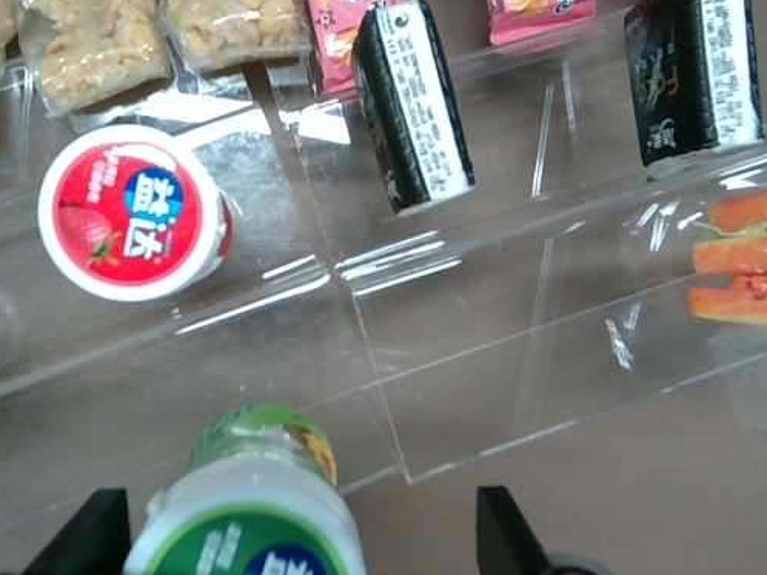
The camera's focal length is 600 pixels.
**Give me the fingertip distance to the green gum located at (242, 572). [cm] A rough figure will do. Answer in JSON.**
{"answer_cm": 3}

